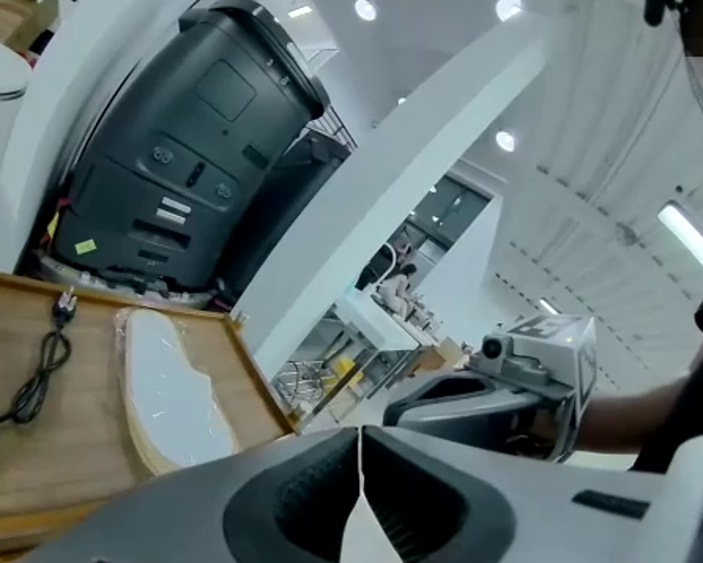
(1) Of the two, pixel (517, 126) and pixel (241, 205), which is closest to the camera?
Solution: pixel (241, 205)
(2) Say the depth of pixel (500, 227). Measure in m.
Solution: roughly 3.348 m
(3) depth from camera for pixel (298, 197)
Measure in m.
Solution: roughly 1.100 m
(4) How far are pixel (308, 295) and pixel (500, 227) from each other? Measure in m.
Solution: roughly 3.653 m
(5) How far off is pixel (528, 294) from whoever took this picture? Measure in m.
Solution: roughly 4.407 m
